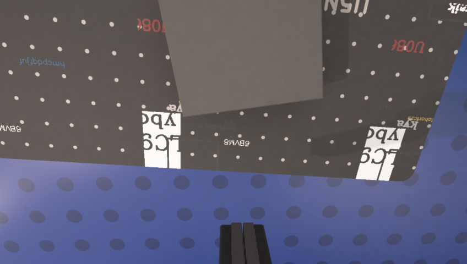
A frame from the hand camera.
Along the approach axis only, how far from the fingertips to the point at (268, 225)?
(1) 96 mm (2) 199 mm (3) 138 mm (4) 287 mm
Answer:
1
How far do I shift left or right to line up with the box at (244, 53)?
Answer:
4 mm right
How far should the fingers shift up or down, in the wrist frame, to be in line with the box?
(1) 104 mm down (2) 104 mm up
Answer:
2
